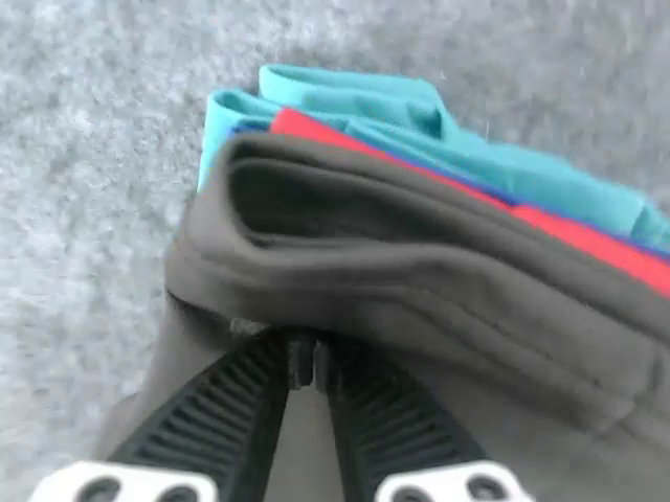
Query: Are the camera and the spot at <527, 27> separated by more than 6 cm? Answer yes or no.
Result: Yes.
Query: does the spot at <111, 149> exceed 20 cm in distance from the camera
Answer yes or no.
Result: No.
Query: Between the spot at <115, 161> and the spot at <230, 428>, which is nearer the lens?
Result: The spot at <230, 428>.
Query: So how far away from us is the spot at <70, 371> in this picture? In cm, please.
Result: 16 cm.
Query: Give an estimate of the distance between the spot at <112, 282> and the spot at <111, 149>. In cm, please.
Result: 4 cm.
